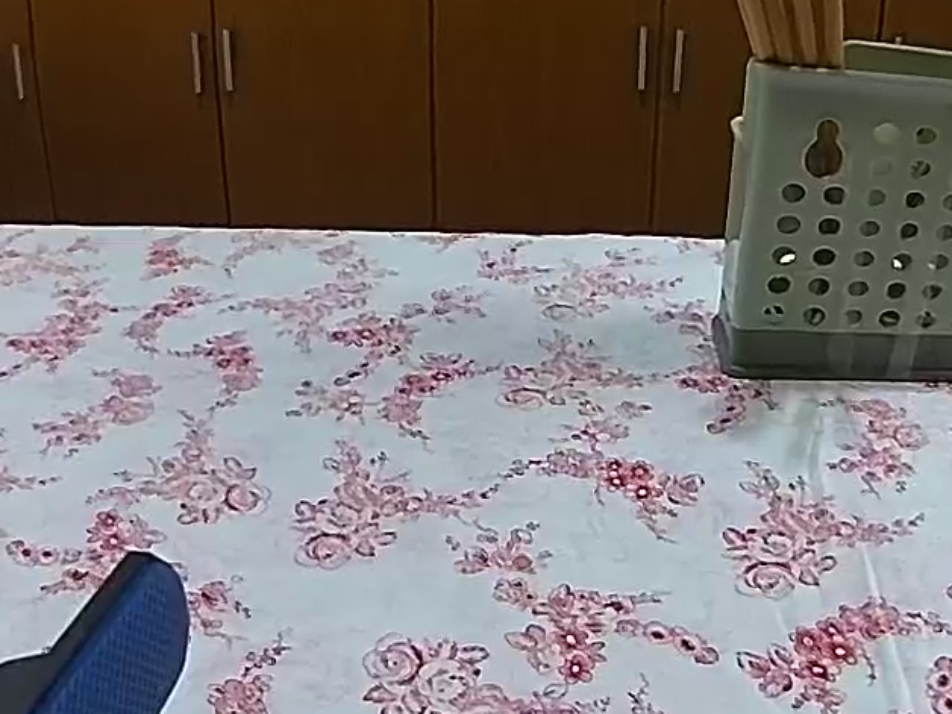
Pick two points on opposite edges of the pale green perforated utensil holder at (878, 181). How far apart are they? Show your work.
Real span ≈ 15.7 cm
Opposite edges: (868, 379), (897, 46)
Apparent span = √((897 − 868)² + (379 − 46)²) = 334 px
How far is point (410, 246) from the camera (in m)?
0.530
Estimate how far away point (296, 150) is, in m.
1.583
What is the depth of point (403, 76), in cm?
153.3
